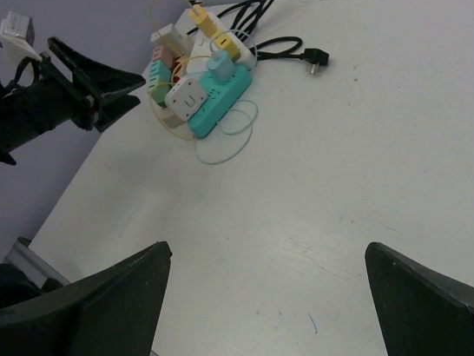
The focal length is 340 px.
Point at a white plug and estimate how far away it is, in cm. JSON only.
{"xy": [186, 98], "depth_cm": 57.2}
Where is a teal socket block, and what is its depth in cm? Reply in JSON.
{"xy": [158, 69], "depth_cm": 65.6}
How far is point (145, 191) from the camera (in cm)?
63.5
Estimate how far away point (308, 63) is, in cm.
58.5
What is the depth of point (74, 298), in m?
0.085
